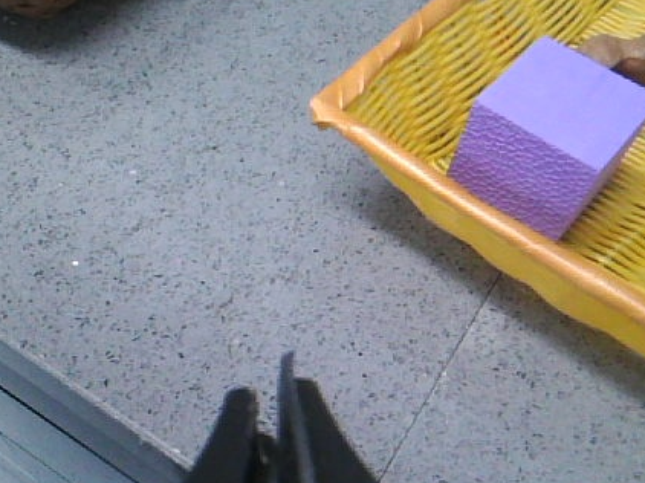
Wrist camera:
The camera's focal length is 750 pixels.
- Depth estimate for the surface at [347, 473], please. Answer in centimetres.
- 8.6cm.
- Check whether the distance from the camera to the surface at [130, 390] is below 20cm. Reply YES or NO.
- NO.
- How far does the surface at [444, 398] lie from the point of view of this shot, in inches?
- 13.1in.
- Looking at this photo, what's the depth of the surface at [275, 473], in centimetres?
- 9.6cm.
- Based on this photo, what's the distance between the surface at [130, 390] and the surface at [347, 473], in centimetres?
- 25.8cm.
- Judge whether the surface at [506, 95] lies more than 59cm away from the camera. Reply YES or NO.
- NO.
